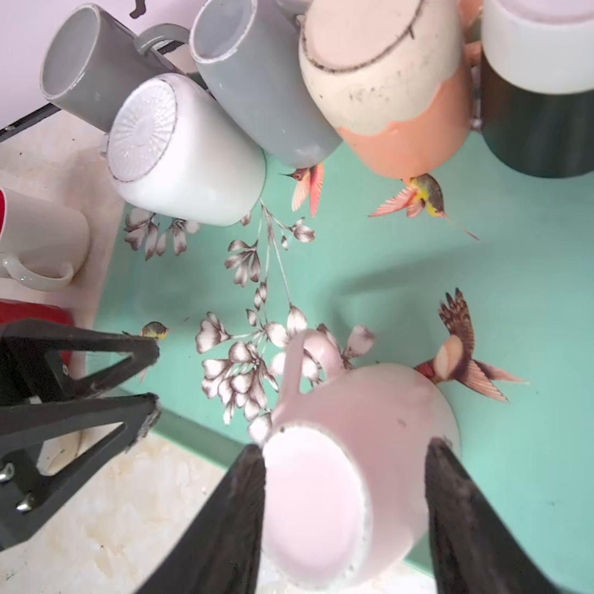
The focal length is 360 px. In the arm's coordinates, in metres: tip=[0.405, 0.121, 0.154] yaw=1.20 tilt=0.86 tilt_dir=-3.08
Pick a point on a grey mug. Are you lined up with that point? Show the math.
Grey mug: pixel (243, 31)
Where the gripper would land, going straight down: (428, 427)
Gap right in the picture ≈ -0.078 m
Gap up in the picture ≈ 0.196 m
Picture right, in the arm's axes = (cos(yaw), sin(yaw)) = (cos(1.20), sin(1.20)) = (0.362, 0.932)
Picture up, in the arm's axes = (-sin(yaw), cos(yaw)) = (-0.932, 0.362)
Move = gap right × picture right + gap up × picture up = -0.078 × (0.362, 0.932) + 0.196 × (-0.932, 0.362) = (-0.211, -0.002) m
Target = tip + move = (0.405, 0.121) + (-0.211, -0.002) = (0.194, 0.119) m
Distance to move = √((-0.211)² + (-0.002)²) = 0.211 m
Lined up (within 0.02 m)? 0.211 ≥ 0.02, so no
